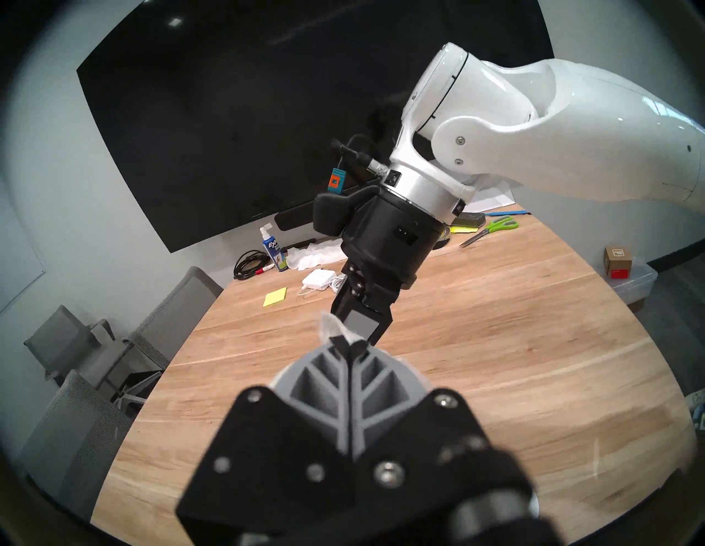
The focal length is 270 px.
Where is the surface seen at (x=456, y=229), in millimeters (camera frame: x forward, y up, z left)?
(836, 131, -335)

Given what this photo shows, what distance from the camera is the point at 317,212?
240 mm

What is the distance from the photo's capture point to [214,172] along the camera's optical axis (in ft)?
3.132

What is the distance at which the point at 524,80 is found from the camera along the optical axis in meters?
0.195

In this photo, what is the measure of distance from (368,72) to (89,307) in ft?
7.412

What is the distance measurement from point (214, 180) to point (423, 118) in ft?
3.222

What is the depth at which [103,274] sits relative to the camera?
4.658ft

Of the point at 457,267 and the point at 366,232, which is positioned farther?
the point at 457,267

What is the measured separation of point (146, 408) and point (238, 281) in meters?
0.618

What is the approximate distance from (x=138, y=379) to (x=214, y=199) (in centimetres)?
186.1

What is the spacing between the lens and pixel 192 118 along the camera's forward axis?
2.791 feet

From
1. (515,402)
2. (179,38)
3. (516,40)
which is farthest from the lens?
(179,38)

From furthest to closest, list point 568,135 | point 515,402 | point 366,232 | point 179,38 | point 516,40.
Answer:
point 179,38 > point 516,40 > point 515,402 > point 366,232 > point 568,135

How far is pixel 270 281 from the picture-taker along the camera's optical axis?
1.017 m

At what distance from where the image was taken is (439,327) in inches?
21.01

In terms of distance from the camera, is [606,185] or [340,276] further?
[340,276]

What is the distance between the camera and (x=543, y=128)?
155mm

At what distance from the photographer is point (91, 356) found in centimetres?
159.4

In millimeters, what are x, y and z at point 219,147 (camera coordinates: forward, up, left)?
(904, 444, 470)

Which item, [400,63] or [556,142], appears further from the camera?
[400,63]

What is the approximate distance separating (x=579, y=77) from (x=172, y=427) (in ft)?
2.793

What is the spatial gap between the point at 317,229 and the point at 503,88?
189 millimetres

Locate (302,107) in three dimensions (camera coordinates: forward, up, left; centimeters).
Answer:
(82.7, 53.0, 15.5)
